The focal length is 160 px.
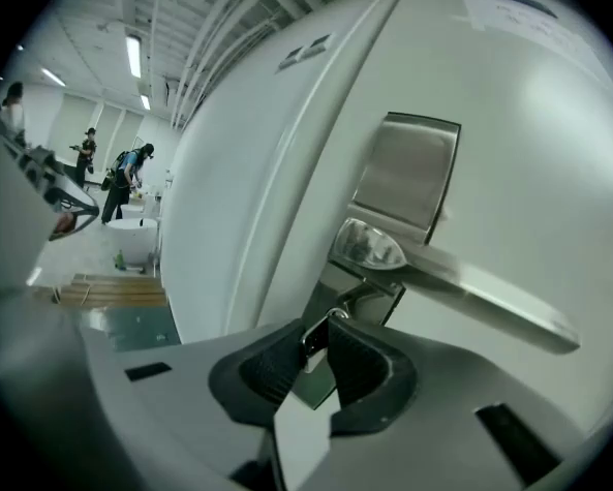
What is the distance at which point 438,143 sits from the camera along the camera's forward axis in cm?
9.5

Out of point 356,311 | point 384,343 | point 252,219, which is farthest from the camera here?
point 252,219

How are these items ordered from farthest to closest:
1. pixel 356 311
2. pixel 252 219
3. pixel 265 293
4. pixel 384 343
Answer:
pixel 252 219, pixel 265 293, pixel 356 311, pixel 384 343

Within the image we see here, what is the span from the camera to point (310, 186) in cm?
17.7

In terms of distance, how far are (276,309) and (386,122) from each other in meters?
0.250

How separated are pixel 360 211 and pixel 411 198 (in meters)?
0.046

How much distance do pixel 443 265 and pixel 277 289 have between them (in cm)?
18.0

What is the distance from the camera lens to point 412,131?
107 mm

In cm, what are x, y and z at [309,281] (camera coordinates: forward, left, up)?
(16.8, -0.3, -3.9)

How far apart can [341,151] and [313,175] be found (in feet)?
0.138

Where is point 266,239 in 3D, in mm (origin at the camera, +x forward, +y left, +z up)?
(270, 71, 11)

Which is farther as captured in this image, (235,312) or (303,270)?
(235,312)

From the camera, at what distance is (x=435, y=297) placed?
0.101 m

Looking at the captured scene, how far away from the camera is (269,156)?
0.323 meters

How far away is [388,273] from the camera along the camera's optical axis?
12.1 cm

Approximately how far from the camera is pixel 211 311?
44.3 centimetres

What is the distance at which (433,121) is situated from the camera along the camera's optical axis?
96 mm

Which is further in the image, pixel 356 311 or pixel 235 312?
pixel 235 312

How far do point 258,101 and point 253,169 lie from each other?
0.321 meters

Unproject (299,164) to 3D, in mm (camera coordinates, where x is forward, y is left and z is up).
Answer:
(241, 13, 133)

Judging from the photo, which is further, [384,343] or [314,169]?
[314,169]

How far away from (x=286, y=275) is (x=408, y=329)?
14.1cm

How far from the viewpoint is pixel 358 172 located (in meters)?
0.144
